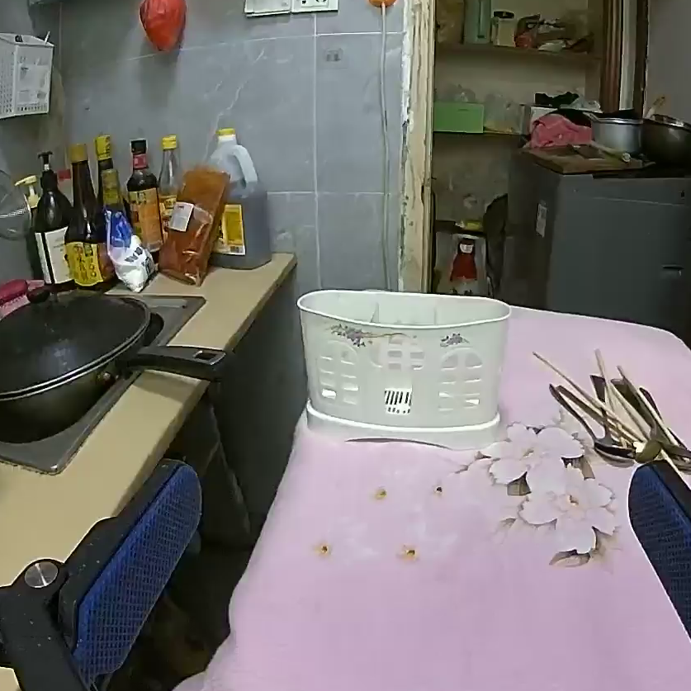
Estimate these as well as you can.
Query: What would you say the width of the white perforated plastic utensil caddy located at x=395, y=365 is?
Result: About 0.175m
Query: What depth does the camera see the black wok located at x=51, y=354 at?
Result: About 0.515m
